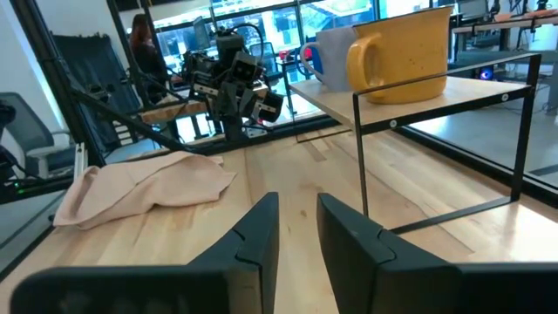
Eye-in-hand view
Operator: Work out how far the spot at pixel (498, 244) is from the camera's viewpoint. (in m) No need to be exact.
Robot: Roughly 0.31 m from the viewpoint.
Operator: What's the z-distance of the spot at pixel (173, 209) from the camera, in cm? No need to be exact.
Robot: Approximately 51 cm.
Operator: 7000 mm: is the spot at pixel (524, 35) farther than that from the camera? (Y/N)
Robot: N.
